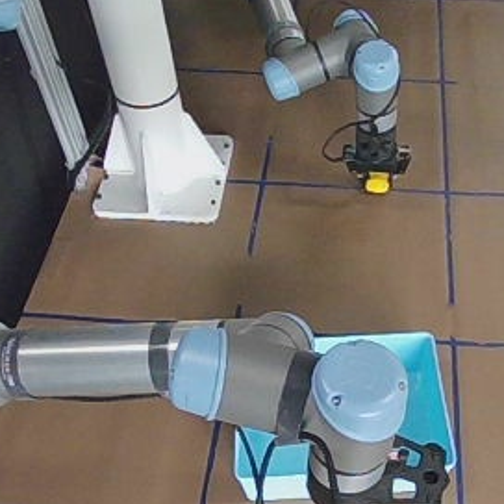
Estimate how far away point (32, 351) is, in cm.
70.9
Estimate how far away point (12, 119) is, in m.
1.377
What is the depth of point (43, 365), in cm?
70.6
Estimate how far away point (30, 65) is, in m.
1.266
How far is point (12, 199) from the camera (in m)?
1.414
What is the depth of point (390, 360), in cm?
53.6
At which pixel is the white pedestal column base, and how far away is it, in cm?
(158, 162), 137.3 cm
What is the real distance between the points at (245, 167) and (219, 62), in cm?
40.8
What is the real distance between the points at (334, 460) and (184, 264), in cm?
85.4
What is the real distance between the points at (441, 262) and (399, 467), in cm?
77.6
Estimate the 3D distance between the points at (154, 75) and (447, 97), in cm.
74.7
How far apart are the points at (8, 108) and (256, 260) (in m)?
0.570
